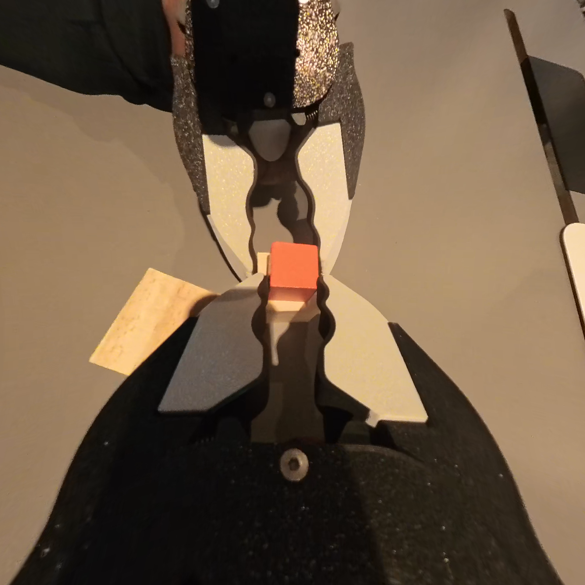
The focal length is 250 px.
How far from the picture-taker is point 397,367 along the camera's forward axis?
7.3 centimetres

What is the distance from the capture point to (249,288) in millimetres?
109

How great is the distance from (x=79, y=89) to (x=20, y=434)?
10.58 inches

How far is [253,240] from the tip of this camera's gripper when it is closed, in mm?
72

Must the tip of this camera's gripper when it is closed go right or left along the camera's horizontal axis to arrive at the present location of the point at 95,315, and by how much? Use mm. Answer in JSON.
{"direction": "left", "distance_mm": 131}

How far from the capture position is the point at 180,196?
0.20m

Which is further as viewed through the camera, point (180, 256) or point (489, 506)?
point (180, 256)

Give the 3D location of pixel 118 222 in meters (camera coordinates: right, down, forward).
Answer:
(-0.132, -0.053, 0.186)

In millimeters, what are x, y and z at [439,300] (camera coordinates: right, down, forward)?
(127, 7, 211)

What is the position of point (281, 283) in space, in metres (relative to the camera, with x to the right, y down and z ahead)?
(-0.006, -0.005, 0.124)

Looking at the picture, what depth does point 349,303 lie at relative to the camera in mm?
100

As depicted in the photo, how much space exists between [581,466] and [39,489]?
36.0 cm

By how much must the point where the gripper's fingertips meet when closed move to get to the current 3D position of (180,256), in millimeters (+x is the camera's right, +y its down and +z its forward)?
(-84, -16, 43)

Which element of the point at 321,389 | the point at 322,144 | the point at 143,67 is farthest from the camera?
the point at 143,67

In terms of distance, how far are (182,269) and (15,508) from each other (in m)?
0.15

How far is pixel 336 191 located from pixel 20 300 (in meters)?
0.21

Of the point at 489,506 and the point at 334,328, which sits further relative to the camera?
the point at 334,328

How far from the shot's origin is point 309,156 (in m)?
0.14

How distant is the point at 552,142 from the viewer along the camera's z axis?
31.3 centimetres

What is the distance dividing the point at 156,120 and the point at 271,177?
5.15 inches

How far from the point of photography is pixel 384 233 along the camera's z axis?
22.4 cm

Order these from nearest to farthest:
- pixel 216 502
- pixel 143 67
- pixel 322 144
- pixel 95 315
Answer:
pixel 216 502
pixel 322 144
pixel 95 315
pixel 143 67

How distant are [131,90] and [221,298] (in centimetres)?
23.5

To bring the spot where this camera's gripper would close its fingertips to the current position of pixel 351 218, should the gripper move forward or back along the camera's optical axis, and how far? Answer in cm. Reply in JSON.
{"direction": "forward", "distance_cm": 8.1}

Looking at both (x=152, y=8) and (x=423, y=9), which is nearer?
(x=152, y=8)

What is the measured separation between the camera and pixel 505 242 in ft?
0.80

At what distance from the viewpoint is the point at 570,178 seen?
29.4 centimetres
